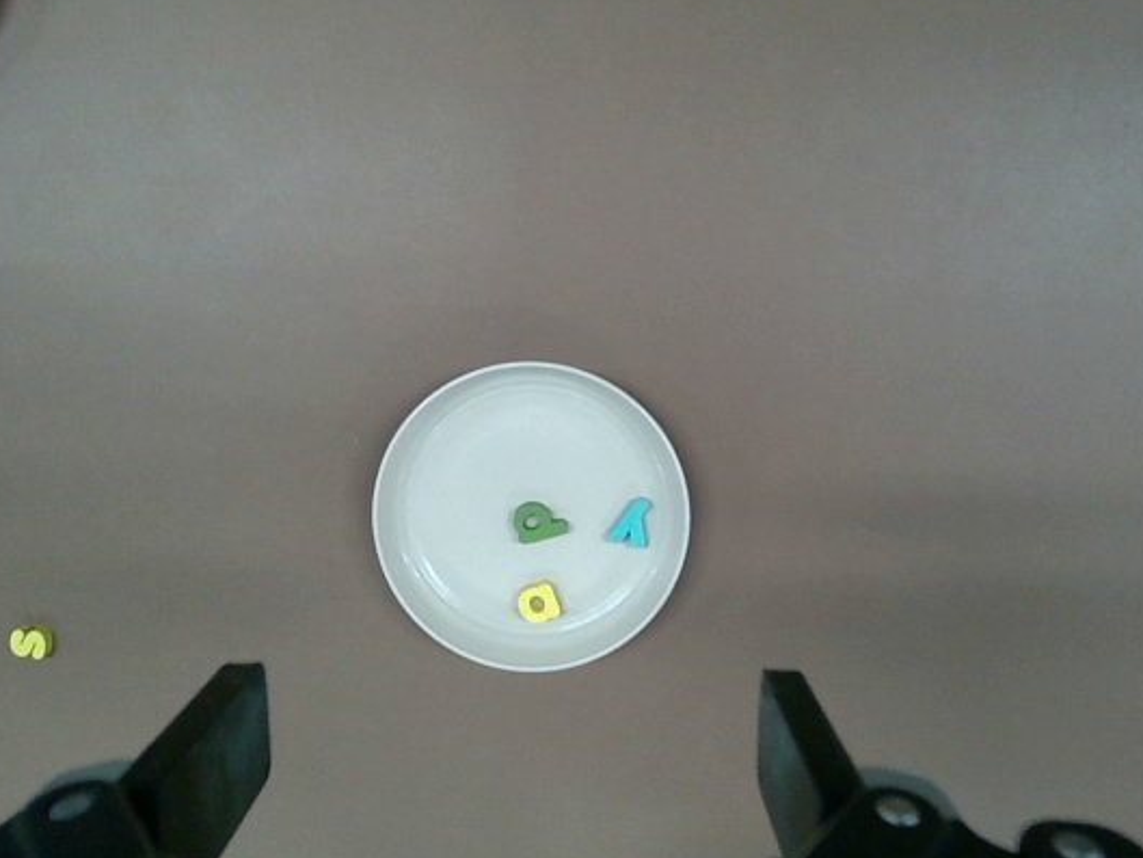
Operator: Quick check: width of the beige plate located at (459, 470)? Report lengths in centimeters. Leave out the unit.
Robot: 19.9
